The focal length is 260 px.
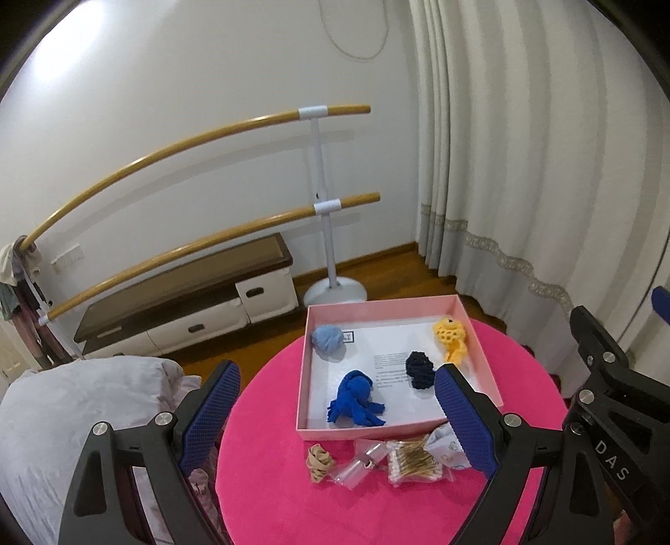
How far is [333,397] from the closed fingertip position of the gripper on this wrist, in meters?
0.27

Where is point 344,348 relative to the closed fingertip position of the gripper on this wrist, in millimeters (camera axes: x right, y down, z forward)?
(17, 64, 317)

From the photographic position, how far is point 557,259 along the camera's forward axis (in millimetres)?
808

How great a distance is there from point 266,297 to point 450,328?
111.1 centimetres

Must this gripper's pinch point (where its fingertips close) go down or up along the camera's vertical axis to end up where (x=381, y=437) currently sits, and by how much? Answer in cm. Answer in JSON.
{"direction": "down", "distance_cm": 16.0}

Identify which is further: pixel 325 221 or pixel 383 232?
pixel 383 232

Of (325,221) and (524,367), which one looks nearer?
(524,367)

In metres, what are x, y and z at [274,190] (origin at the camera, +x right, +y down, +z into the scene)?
(-0.340, -0.566, 1.365)

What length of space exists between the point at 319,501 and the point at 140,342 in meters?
1.45

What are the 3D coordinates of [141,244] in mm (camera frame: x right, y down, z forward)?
(-1128, -273, 1194)

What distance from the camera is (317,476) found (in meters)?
0.27

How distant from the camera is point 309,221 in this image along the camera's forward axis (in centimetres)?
155.9

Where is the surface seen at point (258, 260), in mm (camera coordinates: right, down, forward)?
(-394, -157, 1301)

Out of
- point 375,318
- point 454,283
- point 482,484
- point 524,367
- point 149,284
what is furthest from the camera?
point 454,283

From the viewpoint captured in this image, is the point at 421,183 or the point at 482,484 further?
the point at 421,183

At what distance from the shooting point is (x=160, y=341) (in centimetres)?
123.3

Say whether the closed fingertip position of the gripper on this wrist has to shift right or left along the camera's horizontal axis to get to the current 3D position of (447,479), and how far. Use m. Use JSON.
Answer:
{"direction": "right", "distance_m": 0.144}

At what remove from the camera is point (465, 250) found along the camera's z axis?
1332mm

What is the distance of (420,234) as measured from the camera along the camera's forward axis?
174.5 centimetres

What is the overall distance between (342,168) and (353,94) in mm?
485

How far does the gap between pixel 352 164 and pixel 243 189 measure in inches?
26.33

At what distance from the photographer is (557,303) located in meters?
0.86

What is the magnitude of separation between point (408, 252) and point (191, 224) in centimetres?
156.6

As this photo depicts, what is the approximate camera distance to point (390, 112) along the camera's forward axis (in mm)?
1327

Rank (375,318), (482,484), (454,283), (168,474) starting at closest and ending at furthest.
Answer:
1. (168,474)
2. (482,484)
3. (375,318)
4. (454,283)

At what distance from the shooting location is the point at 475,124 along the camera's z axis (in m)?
0.92

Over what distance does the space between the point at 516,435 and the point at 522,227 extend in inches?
50.45
